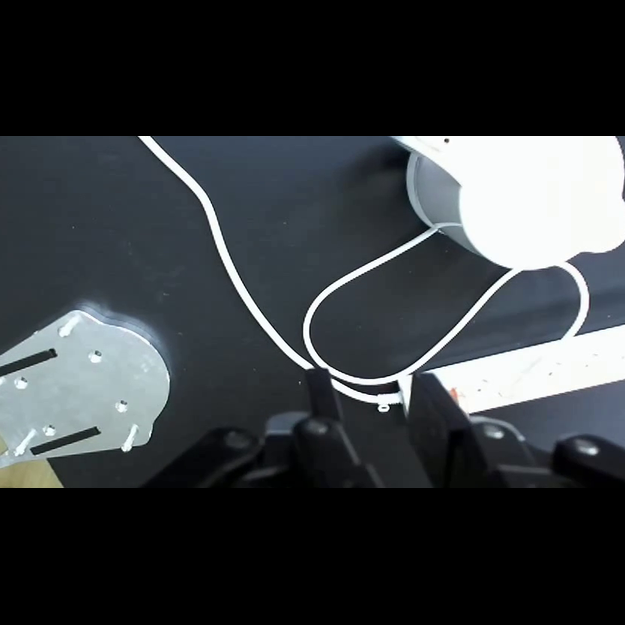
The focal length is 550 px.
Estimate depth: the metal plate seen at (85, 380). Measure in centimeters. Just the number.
64.2
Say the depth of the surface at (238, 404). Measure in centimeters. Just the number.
68.3
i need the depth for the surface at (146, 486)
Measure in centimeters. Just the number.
10.0
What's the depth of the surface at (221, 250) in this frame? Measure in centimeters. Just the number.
61.6
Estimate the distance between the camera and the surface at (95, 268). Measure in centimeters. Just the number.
61.5
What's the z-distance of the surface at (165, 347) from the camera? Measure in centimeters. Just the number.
65.2
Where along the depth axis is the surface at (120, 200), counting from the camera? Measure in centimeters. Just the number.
59.3
